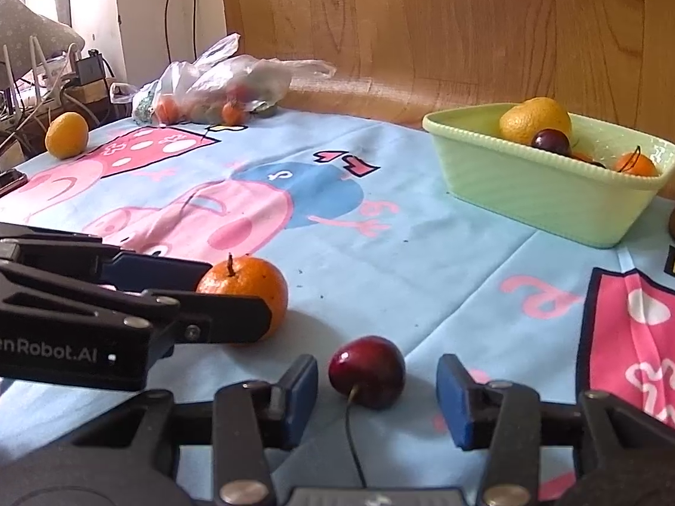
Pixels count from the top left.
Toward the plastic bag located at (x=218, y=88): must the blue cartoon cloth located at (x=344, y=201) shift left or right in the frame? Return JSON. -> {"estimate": "left"}
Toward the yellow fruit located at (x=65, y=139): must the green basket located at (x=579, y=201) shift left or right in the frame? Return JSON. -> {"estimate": "left"}
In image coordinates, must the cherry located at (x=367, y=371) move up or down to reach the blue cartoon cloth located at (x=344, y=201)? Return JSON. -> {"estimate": "up"}
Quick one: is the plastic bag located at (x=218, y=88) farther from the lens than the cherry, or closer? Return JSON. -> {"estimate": "farther"}
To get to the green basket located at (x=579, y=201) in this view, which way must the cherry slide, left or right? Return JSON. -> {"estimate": "right"}
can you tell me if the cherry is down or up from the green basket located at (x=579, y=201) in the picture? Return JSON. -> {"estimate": "down"}
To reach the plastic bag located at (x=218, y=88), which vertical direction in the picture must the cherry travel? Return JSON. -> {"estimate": "up"}
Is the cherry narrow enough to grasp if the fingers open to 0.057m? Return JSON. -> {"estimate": true}
